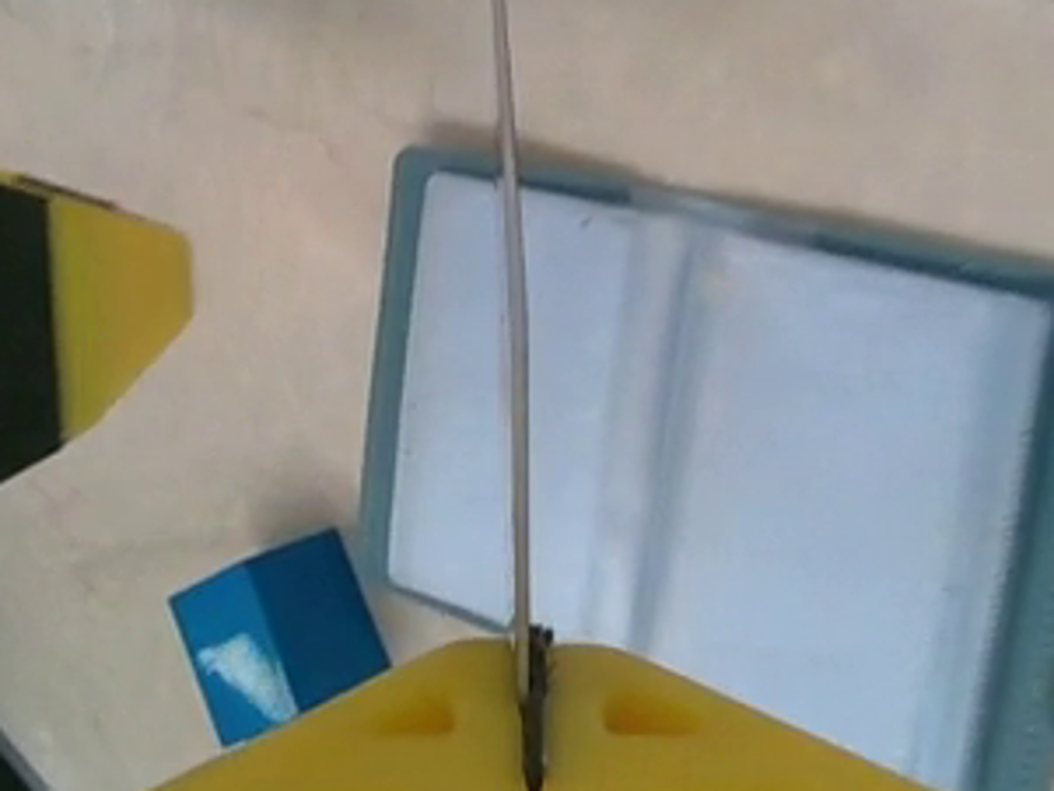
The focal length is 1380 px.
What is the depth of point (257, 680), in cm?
31.8
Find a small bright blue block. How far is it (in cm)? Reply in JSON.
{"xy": [274, 635], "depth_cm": 31.5}
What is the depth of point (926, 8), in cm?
24.8
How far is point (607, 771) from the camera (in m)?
0.07
